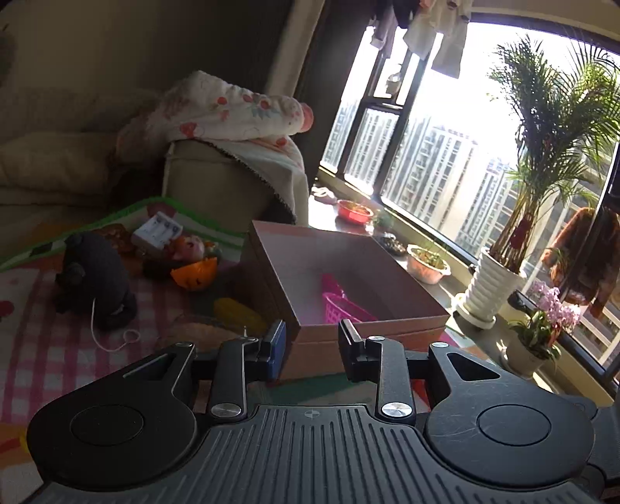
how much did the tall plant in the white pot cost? Can't tell its price from the photo.
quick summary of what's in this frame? A black gripper faces an open box and some toys on a colorful play mat, with potted plants along a bright window and high-rises outside.
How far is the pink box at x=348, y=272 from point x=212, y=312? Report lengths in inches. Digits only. 9.3
